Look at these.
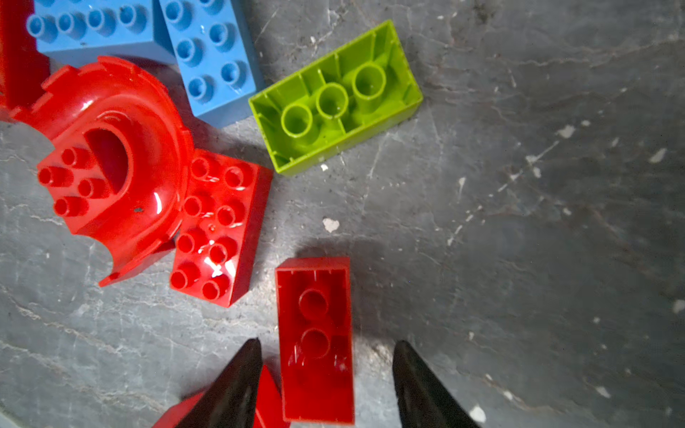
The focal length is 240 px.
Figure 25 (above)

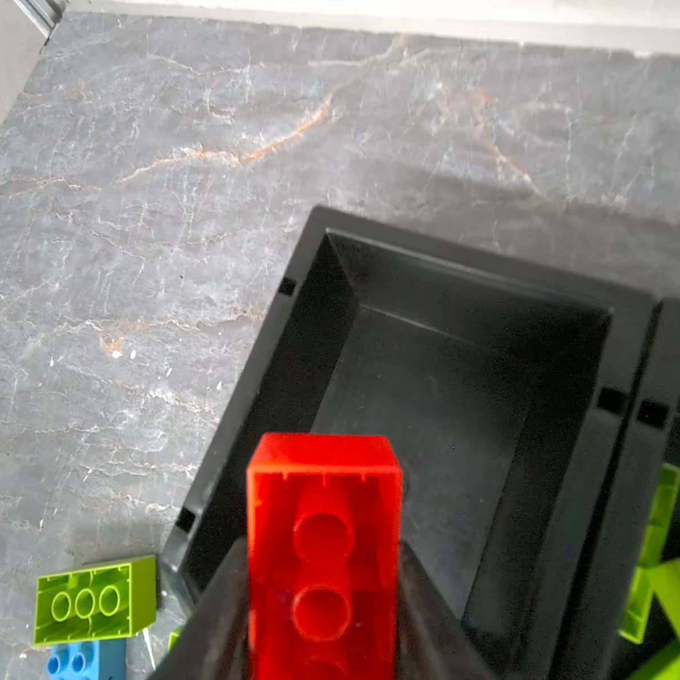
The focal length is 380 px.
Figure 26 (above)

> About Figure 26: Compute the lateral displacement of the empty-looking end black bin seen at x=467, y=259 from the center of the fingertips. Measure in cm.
Right by 5.1 cm
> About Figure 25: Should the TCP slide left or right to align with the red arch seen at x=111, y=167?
Left
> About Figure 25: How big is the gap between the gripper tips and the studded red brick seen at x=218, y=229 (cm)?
Around 6.7 cm
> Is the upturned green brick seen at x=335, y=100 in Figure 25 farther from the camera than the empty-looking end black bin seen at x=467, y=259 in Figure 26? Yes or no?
No
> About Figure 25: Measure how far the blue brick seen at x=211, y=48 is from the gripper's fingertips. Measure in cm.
Around 12.9 cm
